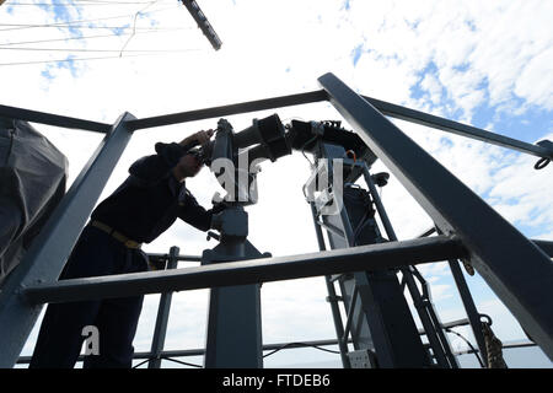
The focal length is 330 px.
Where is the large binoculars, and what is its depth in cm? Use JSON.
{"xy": [247, 143], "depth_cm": 166.4}
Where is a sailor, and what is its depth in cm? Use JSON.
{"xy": [121, 256], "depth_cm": 155.2}
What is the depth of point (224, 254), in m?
1.152
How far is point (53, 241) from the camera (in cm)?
93.2
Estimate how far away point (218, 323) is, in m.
0.991
